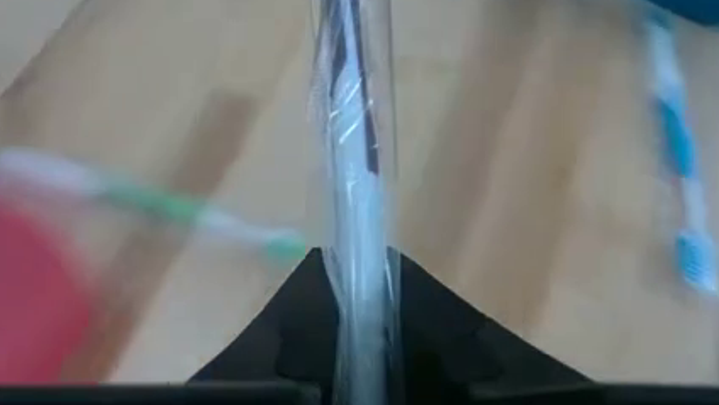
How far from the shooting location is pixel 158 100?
0.964 ft

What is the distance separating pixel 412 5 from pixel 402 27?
0.019m

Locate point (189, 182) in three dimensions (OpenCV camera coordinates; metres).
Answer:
(-0.089, -0.011, 0.280)

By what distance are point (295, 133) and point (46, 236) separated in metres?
0.137

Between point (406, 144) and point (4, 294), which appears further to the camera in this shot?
point (406, 144)

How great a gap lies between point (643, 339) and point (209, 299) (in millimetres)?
215

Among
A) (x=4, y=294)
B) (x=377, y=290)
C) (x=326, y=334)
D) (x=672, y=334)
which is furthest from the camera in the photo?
(x=672, y=334)

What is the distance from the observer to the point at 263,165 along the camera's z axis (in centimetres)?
29.0

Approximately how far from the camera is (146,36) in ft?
1.010

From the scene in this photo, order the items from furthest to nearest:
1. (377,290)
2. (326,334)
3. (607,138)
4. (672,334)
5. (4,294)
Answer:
1. (607,138)
2. (672,334)
3. (4,294)
4. (377,290)
5. (326,334)

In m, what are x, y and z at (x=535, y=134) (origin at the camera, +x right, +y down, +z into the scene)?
(0.100, -0.039, 0.323)

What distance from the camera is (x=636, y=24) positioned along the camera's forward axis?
0.367m

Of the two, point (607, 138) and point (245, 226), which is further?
point (607, 138)

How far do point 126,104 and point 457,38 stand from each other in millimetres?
201

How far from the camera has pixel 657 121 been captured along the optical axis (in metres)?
0.340

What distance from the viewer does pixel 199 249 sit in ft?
0.877

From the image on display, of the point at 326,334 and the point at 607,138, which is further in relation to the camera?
the point at 607,138

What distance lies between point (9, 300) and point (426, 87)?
0.246 meters

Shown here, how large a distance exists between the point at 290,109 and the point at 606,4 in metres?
0.226

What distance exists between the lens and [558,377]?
0.063 metres

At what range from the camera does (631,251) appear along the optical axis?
0.305m

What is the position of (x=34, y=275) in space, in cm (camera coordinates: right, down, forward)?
(-15.5, 3.5, 25.0)

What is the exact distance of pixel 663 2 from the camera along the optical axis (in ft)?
1.233
